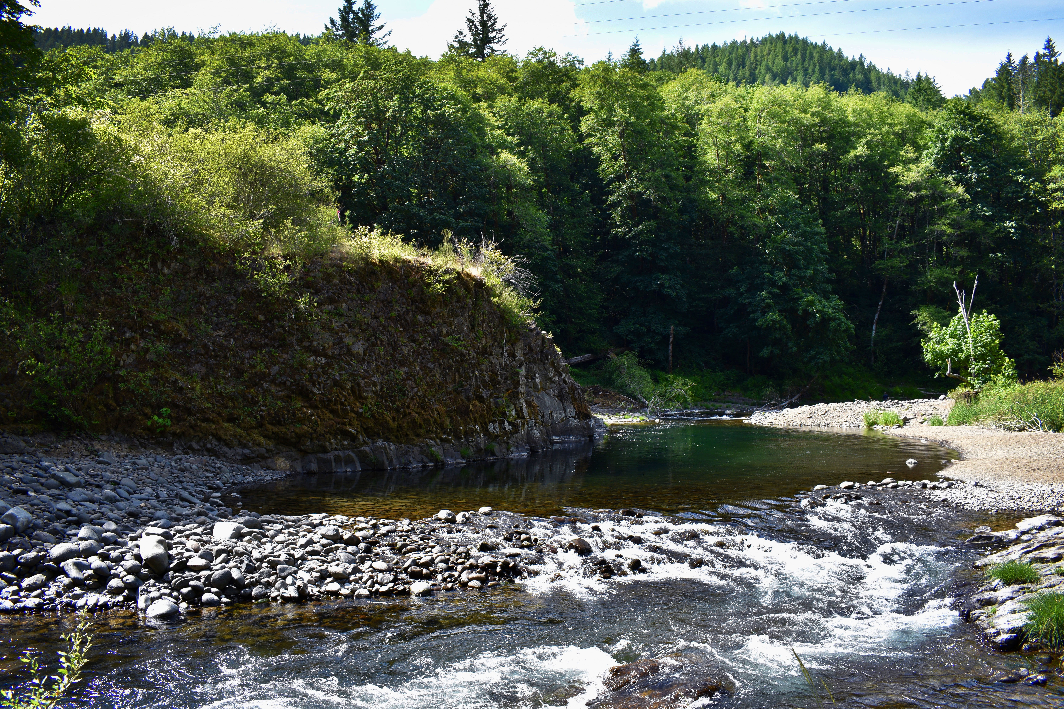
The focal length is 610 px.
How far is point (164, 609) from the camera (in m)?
6.719
